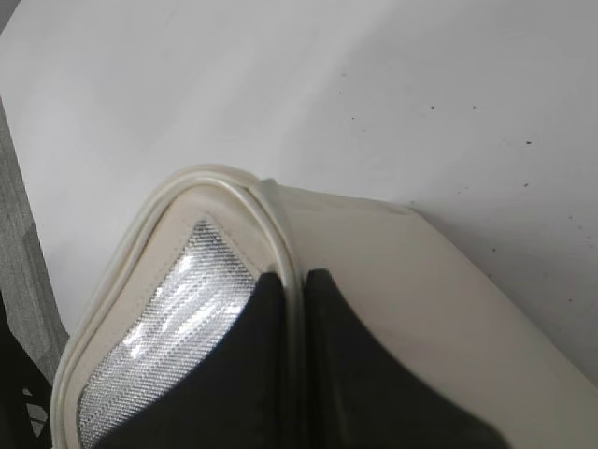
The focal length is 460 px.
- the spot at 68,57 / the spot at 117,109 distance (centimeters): 11.0
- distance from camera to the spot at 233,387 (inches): 2.7
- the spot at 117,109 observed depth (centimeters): 37.0
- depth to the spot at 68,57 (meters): 0.430
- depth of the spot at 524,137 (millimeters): 184
